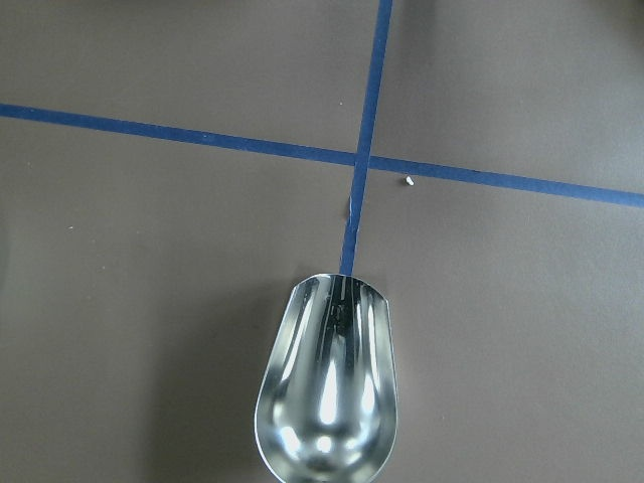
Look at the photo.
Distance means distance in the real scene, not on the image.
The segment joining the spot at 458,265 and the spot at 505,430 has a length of 5.1 in.
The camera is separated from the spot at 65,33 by 14.2 in.
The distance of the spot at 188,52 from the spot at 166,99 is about 1.6 in.
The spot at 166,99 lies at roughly 14.2 in from the camera.
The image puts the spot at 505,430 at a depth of 13.9 in.
